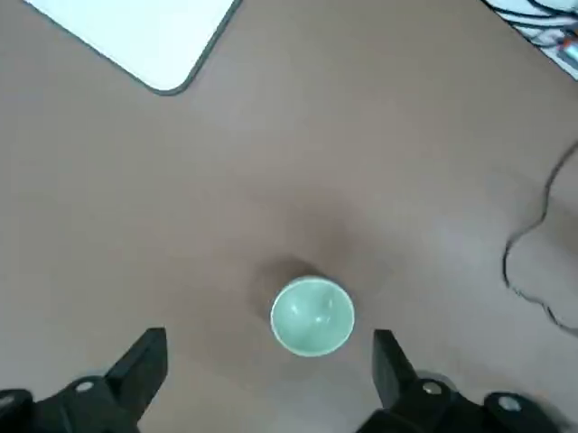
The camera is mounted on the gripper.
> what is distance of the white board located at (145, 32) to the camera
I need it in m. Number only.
0.466
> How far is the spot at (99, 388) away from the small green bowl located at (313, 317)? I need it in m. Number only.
0.464
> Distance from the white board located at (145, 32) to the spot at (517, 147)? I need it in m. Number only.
0.550
